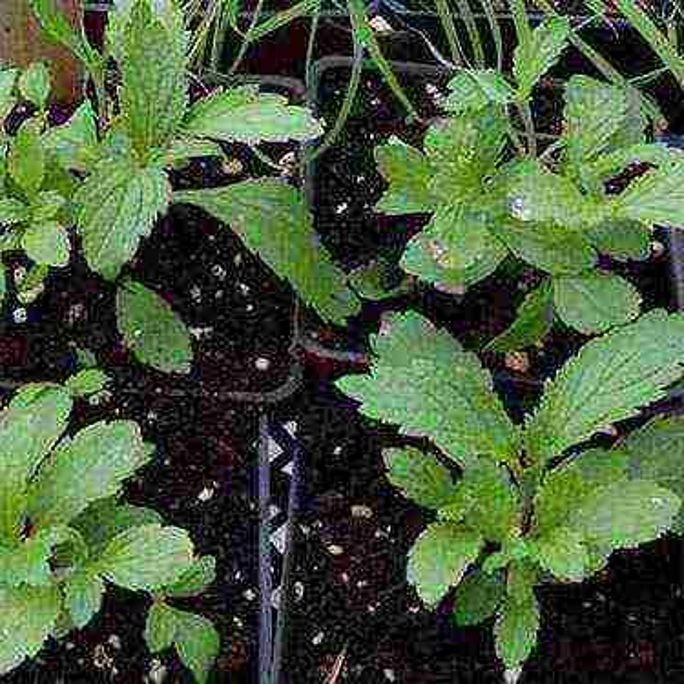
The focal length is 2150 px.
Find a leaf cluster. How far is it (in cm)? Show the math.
Pixel: (537, 190)
Opposite edges: (394, 139), (650, 248)
Size in pixels = sqrt((650 - 394)^2 + (248 - 139)^2) = 278 px
Real size: about 6.3 cm
Distance from the camera = focal length * real size / size in pixels = 2150 * 6.3 / 278 = 48.7 cm
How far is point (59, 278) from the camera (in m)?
0.542
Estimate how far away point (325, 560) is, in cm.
49.2
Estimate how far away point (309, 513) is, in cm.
49.9
